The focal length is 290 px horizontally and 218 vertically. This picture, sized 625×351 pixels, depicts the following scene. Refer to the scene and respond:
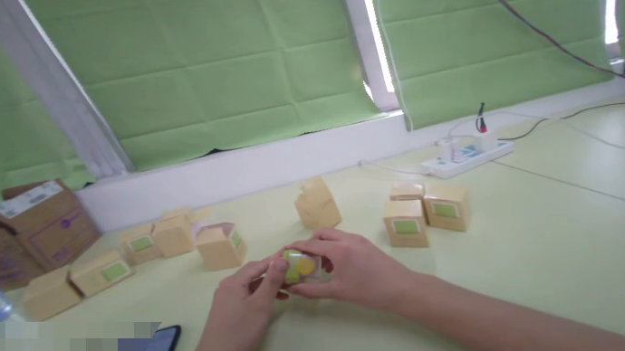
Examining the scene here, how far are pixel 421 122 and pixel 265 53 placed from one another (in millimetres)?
483

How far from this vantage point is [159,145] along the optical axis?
2.673 feet

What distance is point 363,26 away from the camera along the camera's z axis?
0.712m

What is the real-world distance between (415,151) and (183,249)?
0.629 m

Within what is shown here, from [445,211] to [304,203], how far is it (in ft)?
0.714

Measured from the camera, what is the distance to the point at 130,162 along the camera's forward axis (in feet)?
2.632

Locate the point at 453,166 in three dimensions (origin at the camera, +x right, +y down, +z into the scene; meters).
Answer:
(0.301, -0.030, 0.626)

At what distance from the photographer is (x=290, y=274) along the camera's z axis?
35.0 centimetres

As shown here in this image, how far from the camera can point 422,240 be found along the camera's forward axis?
1.406ft

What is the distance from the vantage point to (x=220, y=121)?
80.6cm

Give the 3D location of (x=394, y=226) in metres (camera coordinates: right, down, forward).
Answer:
(0.114, 0.089, 0.424)

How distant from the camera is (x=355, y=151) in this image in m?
0.789

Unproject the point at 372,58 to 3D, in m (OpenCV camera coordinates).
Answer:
(0.166, -0.426, 0.752)

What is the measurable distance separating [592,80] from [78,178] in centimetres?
149.0

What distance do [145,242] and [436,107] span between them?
0.780 meters

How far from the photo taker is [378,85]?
79.3cm

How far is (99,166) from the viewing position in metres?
0.759

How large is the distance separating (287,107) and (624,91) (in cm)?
98.6
